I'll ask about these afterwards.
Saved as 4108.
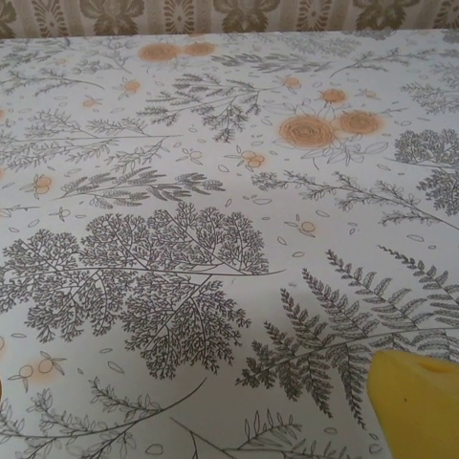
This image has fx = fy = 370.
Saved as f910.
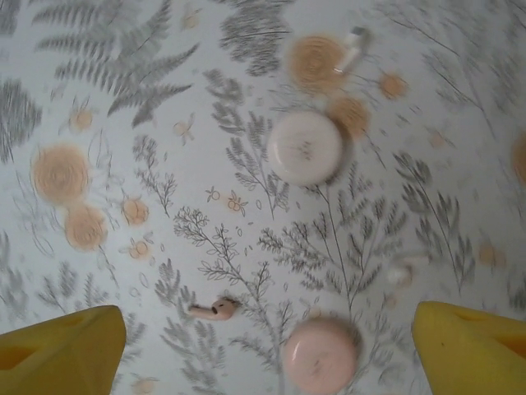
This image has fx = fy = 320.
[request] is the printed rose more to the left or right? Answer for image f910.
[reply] left
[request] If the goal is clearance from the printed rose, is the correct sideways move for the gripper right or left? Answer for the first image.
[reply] left
